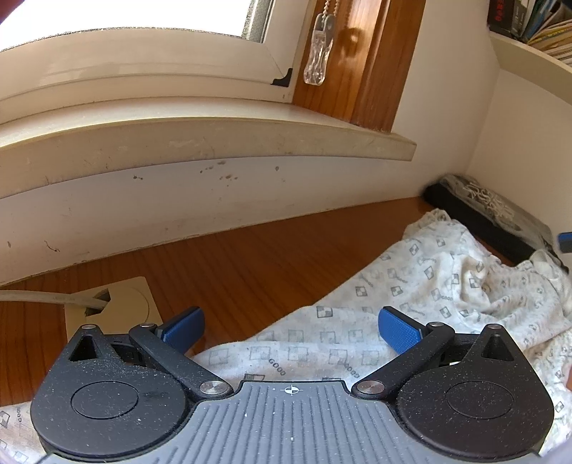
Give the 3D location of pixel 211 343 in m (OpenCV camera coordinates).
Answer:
(-0.049, 0.062, 0.152)

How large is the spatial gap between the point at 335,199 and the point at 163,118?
24.3 cm

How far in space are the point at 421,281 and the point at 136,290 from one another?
225 mm

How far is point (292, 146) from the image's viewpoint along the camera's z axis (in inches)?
7.72

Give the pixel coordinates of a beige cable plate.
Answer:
(118, 303)

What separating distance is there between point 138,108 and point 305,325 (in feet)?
0.61

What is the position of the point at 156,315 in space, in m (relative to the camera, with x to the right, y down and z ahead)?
(-0.088, 0.048, 0.155)

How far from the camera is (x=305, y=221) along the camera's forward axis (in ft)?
0.99

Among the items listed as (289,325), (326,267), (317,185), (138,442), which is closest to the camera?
(138,442)

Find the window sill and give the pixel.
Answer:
(214,135)

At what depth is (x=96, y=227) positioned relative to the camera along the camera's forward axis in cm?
16.3

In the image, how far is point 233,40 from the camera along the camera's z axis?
8.99 inches

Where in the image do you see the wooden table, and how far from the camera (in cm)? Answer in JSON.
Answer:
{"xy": [271, 257], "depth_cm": 23.5}

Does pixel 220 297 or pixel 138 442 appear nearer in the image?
pixel 138 442

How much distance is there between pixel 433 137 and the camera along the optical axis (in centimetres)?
41.5

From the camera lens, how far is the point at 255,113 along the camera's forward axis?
0.18 meters

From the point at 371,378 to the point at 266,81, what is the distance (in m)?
0.33

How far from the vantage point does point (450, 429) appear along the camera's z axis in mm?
40

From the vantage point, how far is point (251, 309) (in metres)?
0.18

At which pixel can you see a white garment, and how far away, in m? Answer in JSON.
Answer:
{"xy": [429, 285], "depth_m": 0.205}

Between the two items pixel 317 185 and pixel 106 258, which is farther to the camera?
pixel 317 185
